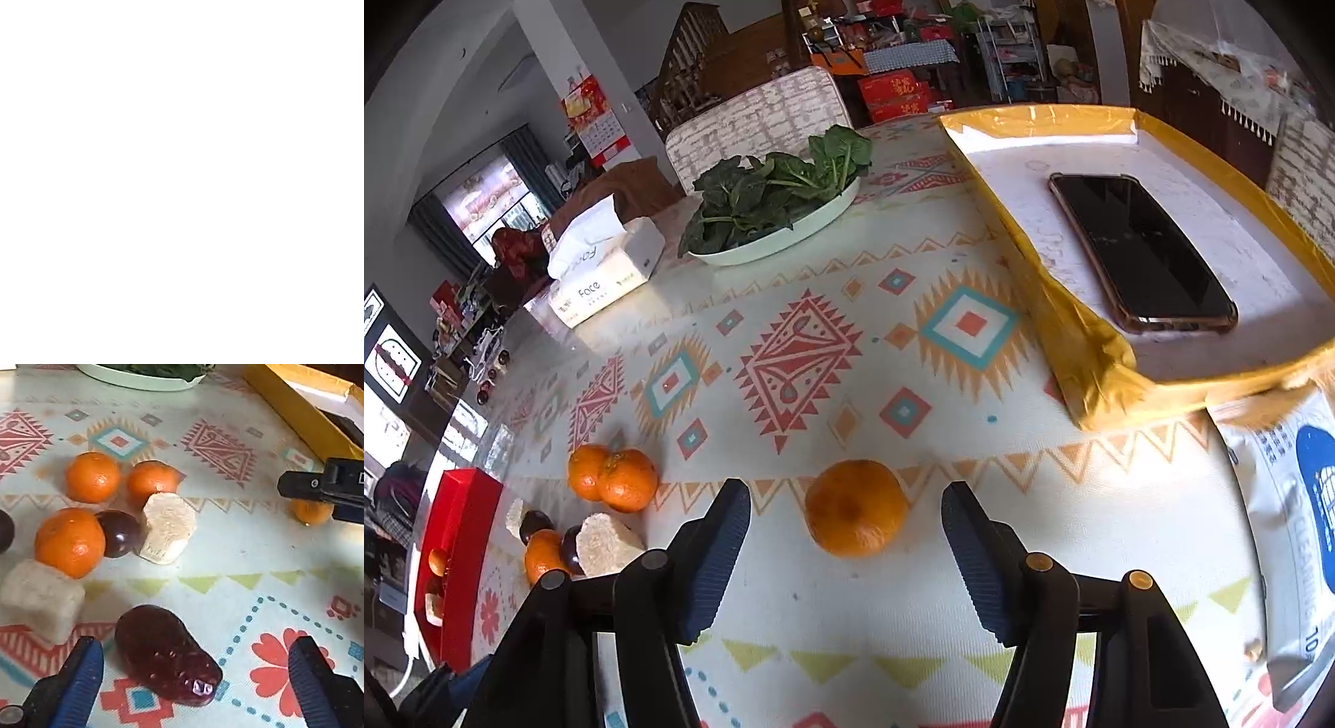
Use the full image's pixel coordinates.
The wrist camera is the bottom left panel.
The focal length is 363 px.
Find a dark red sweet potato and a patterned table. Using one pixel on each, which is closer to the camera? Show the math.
Dark red sweet potato: pixel (166, 654), depth ≈ 13.8 cm
Patterned table: pixel (198, 434), depth ≈ 32.9 cm
Depths: 13.8 < 32.9
Closer to the camera: dark red sweet potato
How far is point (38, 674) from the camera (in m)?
0.14
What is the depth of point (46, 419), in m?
0.28
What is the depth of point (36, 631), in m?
0.14
